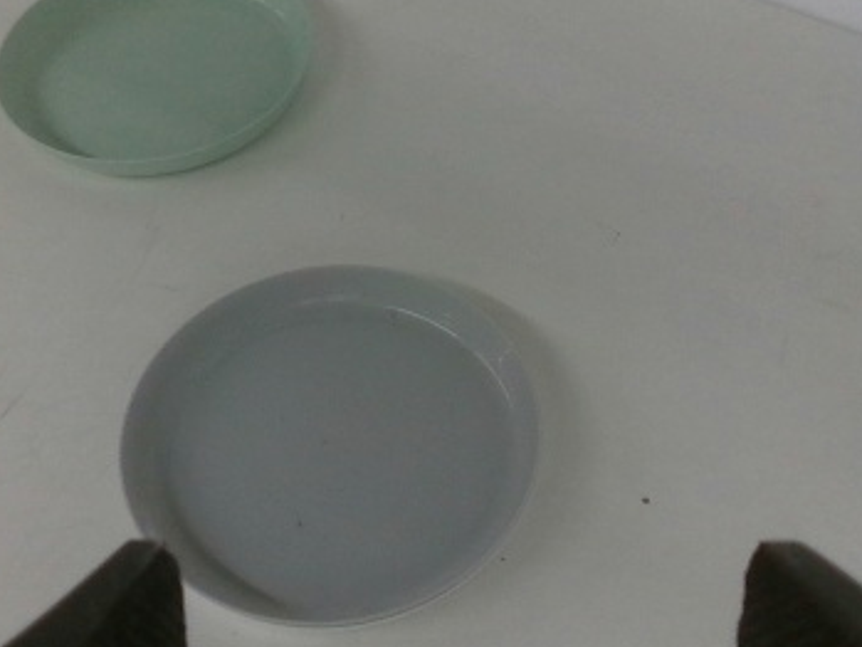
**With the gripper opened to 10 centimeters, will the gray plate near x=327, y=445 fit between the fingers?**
no

